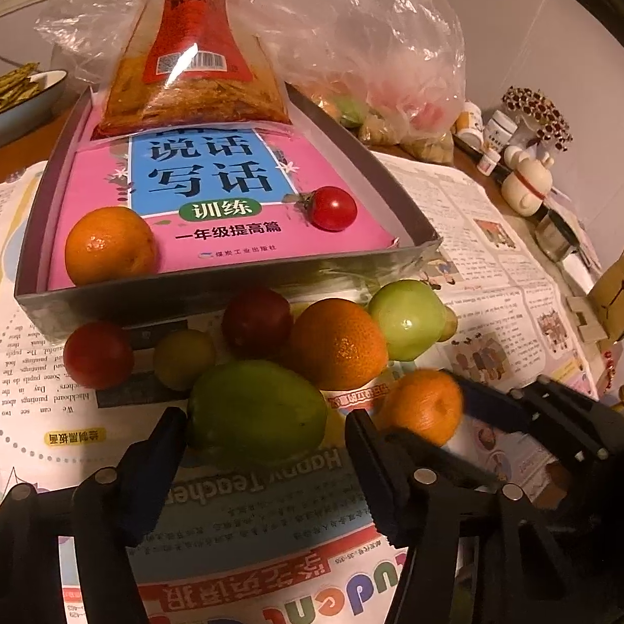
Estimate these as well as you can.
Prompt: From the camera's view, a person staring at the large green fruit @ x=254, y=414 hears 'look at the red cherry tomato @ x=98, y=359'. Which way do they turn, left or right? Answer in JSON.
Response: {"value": "left"}

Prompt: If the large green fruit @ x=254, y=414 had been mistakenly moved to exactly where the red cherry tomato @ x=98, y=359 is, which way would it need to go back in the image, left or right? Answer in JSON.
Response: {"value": "right"}

